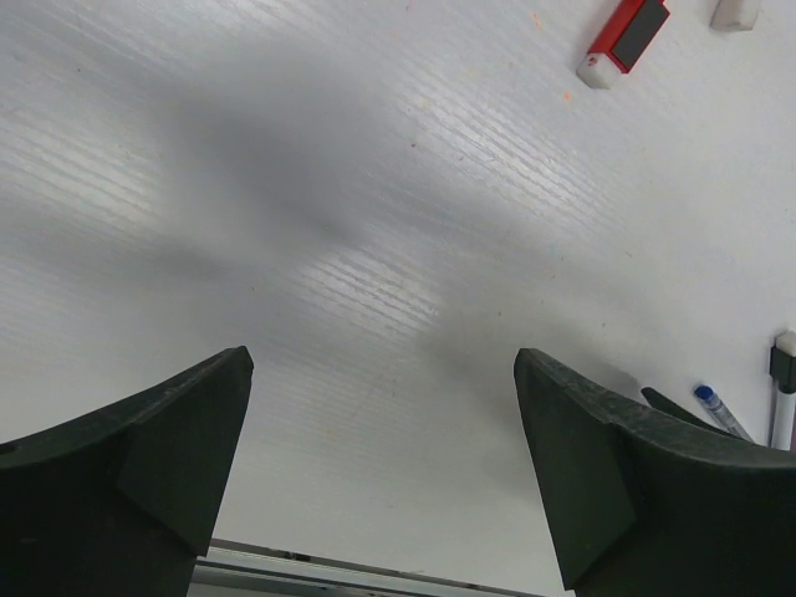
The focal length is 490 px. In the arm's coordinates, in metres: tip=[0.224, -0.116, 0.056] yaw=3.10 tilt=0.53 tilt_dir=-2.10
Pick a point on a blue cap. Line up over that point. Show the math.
Blue cap: at (703, 392)
Going straight down, the gripper lands at: (353, 297)
Gap right in the picture ≈ 0.195 m
Gap up in the picture ≈ -0.081 m
Picture right, in the arm's axes = (cos(yaw), sin(yaw)) = (cos(3.10), sin(3.10)) = (-0.999, 0.042)
Picture up, in the arm's axes = (-sin(yaw), cos(yaw)) = (-0.042, -0.999)
Move = gap right × picture right + gap up × picture up = 0.195 × (-0.999, 0.042) + (-0.081) × (-0.042, -0.999) = (-0.191, 0.089) m
Target = tip + move = (0.224, -0.116) + (-0.191, 0.089) = (0.033, -0.027) m
Distance to move = √((-0.191)² + 0.089²) = 0.211 m
Already lined up (within 0.02 m)? 0.211 ≥ 0.02, so no
